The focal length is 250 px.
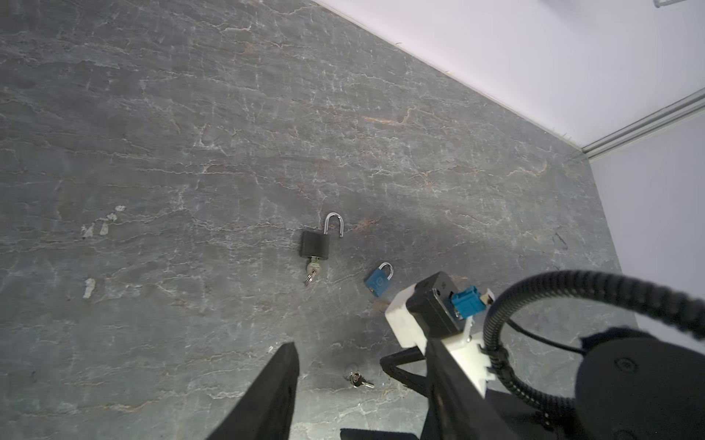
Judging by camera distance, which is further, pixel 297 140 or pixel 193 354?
pixel 297 140

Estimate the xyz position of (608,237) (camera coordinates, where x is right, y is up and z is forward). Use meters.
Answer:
(0.630, -0.049, 0.619)

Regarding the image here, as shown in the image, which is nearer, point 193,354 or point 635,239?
point 193,354

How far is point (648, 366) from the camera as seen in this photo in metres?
0.10

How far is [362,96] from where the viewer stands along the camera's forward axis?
16.18 inches

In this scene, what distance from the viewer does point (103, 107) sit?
25.5 centimetres

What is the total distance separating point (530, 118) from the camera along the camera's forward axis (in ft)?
2.08

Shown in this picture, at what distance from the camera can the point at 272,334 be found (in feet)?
0.84

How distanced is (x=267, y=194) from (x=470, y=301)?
0.24 meters

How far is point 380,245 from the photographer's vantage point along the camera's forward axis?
34.0 cm

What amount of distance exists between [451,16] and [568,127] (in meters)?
0.47

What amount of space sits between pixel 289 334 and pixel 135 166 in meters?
0.22

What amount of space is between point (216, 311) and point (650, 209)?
3.030 feet

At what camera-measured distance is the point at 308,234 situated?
0.29 m

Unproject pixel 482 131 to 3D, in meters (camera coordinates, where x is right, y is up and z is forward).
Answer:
(0.264, 0.169, 0.524)

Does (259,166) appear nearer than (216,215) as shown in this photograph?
No

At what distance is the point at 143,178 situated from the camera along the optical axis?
0.25 meters

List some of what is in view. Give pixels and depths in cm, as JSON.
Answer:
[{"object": "black padlock", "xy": [316, 244], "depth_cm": 29.3}, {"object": "blue padlock", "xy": [377, 281], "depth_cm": 30.9}]
